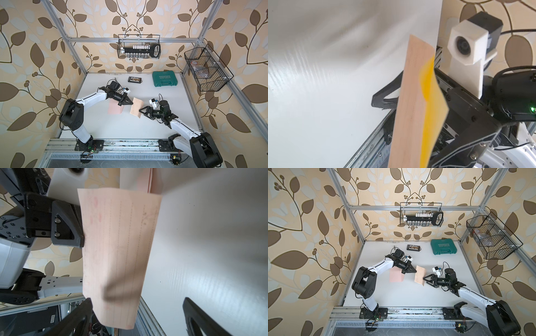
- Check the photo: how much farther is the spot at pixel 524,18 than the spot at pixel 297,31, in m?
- Roughly 0.340 metres.
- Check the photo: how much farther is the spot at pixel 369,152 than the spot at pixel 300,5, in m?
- Roughly 0.210 metres.
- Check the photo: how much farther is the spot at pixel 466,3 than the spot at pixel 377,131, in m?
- Roughly 0.191 metres.
